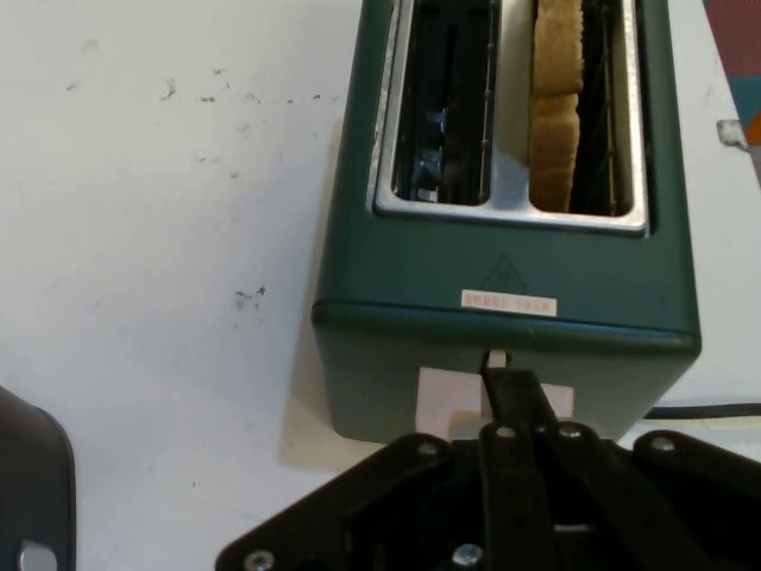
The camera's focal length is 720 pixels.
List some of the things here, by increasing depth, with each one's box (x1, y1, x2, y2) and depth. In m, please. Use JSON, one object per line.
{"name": "bread slice", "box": [533, 0, 583, 98], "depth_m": 0.225}
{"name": "green toaster", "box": [312, 0, 700, 443], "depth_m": 0.240}
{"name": "black cable", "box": [644, 403, 761, 420], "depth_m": 0.377}

